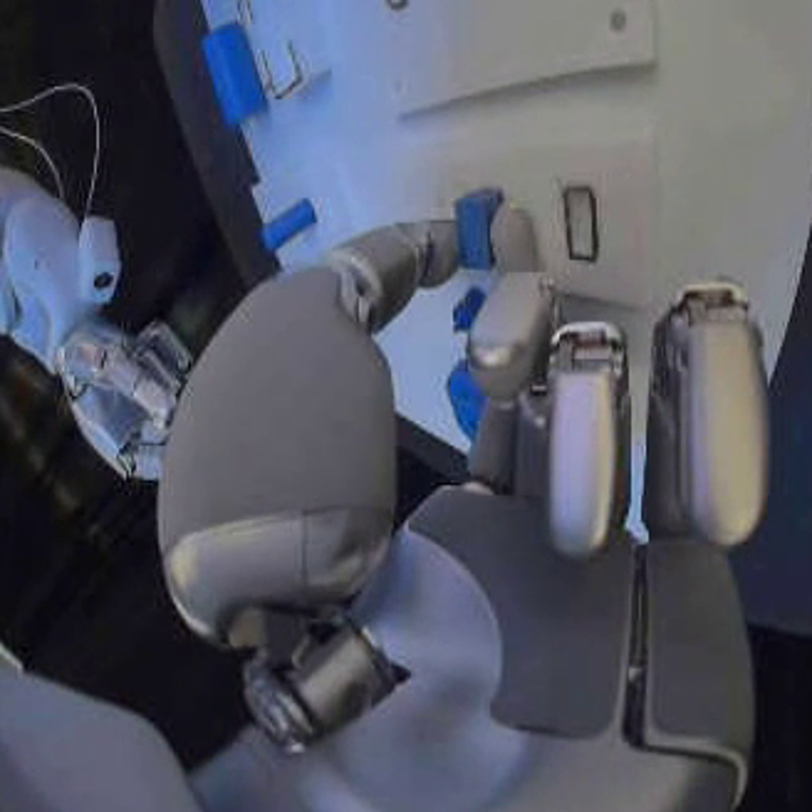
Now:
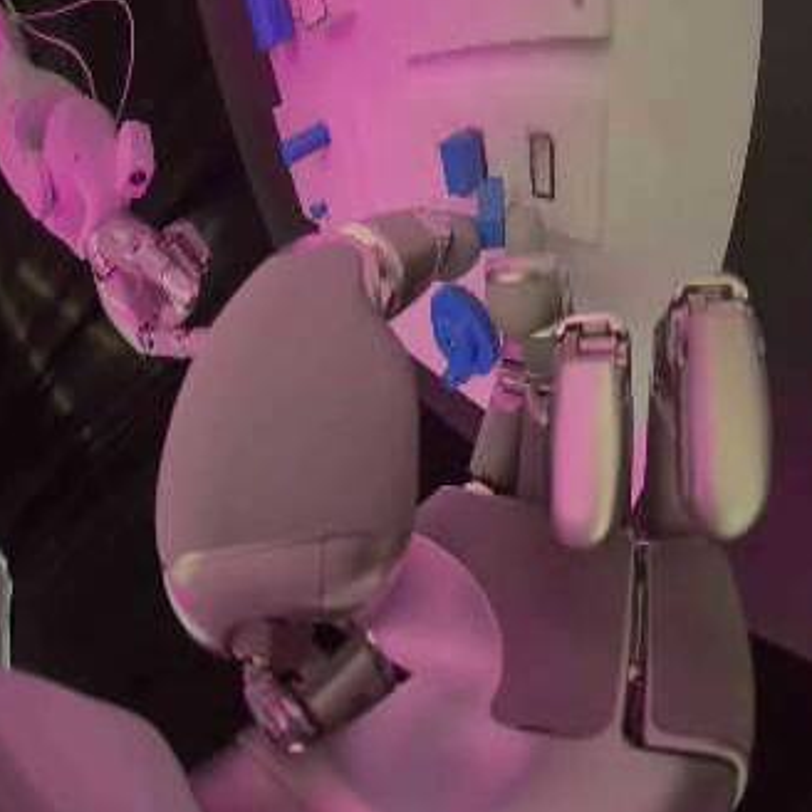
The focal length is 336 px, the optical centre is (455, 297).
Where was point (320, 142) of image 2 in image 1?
[305, 221]
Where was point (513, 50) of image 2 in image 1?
[533, 90]
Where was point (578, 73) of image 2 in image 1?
[617, 108]
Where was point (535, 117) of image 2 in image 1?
[568, 167]
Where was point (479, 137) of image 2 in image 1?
[497, 198]
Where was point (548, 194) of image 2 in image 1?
[589, 255]
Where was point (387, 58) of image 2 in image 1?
[374, 118]
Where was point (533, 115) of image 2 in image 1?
[565, 165]
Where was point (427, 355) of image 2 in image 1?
[446, 430]
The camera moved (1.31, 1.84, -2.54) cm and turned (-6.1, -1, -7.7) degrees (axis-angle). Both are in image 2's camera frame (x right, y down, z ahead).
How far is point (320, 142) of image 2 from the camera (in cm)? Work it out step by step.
Same point in image 1: (305, 221)
Lens distortion: too large to triangulate
Depth ≈ 23.9 cm
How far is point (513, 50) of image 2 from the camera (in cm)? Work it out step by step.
Same point in image 1: (533, 90)
Lens distortion: too large to triangulate
Depth ≈ 12.6 cm
